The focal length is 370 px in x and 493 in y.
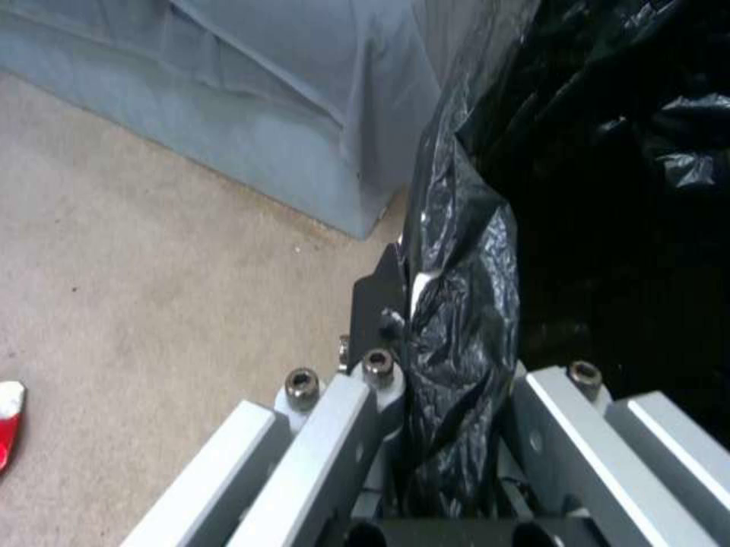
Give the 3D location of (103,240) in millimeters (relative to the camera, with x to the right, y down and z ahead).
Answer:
(-474, -53, 672)

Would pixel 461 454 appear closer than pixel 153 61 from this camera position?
Yes

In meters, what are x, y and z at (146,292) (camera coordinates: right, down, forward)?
(-0.354, 0.016, 0.604)

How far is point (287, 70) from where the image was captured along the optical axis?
47.1 centimetres

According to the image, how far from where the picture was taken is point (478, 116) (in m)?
0.12

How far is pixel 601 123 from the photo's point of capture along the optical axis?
17.5 centimetres

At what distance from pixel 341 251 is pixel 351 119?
0.21 m

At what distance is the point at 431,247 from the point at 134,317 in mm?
607

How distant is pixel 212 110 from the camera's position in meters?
0.63

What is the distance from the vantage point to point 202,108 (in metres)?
0.63

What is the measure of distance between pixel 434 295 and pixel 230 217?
24.94 inches

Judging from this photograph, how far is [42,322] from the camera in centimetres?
58.8

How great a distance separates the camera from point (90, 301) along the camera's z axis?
1.978 feet

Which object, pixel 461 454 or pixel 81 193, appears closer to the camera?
pixel 461 454

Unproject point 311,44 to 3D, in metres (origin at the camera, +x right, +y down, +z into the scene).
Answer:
(-0.062, -0.209, 0.440)

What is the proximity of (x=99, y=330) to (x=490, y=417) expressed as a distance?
65.3 centimetres

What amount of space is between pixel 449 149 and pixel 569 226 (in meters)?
0.12

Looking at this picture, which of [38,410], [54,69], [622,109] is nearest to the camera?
[622,109]

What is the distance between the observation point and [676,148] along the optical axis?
7.02 inches

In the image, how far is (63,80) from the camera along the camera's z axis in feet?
2.83

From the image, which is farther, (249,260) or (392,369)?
(249,260)

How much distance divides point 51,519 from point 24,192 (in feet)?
1.87

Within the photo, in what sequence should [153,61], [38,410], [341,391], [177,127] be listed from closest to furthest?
1. [341,391]
2. [38,410]
3. [153,61]
4. [177,127]
